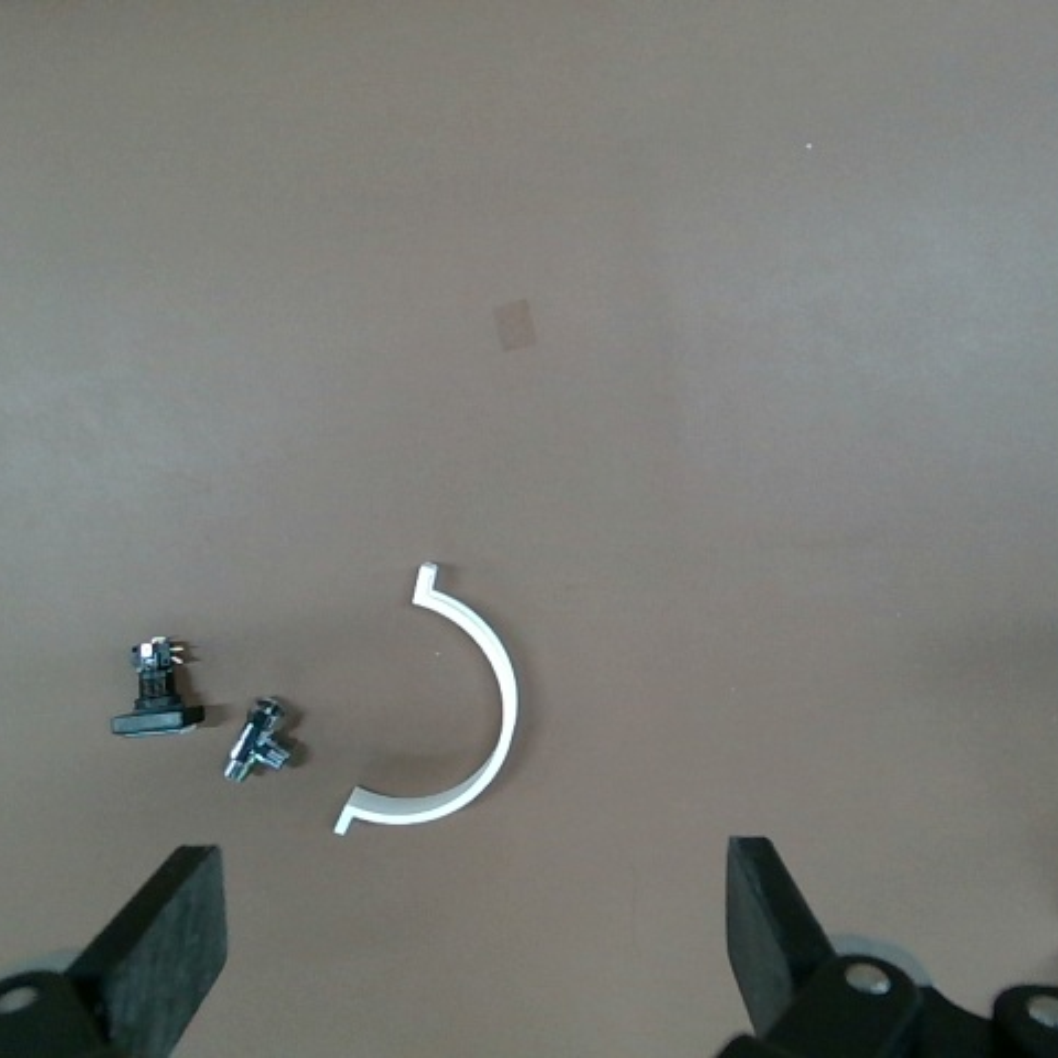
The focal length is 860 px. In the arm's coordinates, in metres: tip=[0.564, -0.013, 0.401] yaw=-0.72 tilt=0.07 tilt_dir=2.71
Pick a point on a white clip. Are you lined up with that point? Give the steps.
White clip: pixel (508, 704)
Going straight down, the gripper lands at: (562, 564)
Gap right in the picture: about -0.036 m
Gap up in the picture: about -0.092 m
Picture right, in the arm's axes = (cos(yaw), sin(yaw)) = (cos(-0.72), sin(-0.72)) = (0.752, -0.659)
Picture up, in the arm's axes = (-sin(yaw), cos(yaw)) = (0.659, 0.752)
Move = gap right * picture right + gap up * picture up = -0.036 * (0.752, -0.659) + (-0.092) * (0.659, 0.752) = (-0.088, -0.045) m
Goal = tip + move = (0.564, -0.013) + (-0.088, -0.045) = (0.476, -0.058) m
Distance to move = sqrt((-0.088)^2 + (-0.045)^2) = 0.099 m
Lined up (within 0.02 m)? 0.099 >= 0.02, so no
